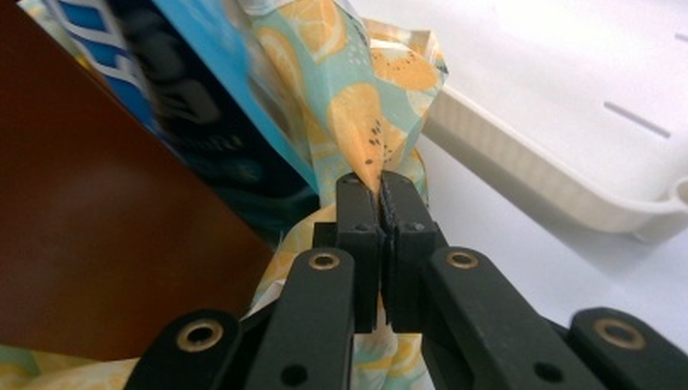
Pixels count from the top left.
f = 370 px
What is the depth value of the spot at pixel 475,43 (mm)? It's roughly 253 mm from the lens.
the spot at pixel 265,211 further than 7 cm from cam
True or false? true
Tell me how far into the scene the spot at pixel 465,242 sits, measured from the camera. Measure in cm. Roughly 20 cm from the viewpoint.
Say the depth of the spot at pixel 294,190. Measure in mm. 130 mm.
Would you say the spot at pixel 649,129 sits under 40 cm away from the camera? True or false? true
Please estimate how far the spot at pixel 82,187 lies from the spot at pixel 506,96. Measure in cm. I'd say 22 cm.
